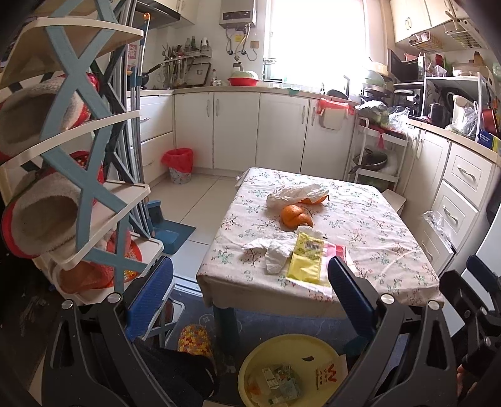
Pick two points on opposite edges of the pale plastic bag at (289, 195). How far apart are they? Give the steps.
Real span ~ 15.2 cm
Edge pixels: (267, 199), (328, 189)
Span in the image = sqrt((328 - 267)**2 + (199 - 189)**2) = 62 px
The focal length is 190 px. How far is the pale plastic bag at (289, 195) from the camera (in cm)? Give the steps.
Distance from the camera = focal length * real span / span in the image = 190 * 15.2 / 62 = 46.6 cm
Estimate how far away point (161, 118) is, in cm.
133.8
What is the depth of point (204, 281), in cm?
29.4
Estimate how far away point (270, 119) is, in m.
1.375
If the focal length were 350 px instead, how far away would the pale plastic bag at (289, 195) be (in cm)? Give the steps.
Distance from the camera = focal length * real span / span in the image = 350 * 15.2 / 62 = 85.8 cm
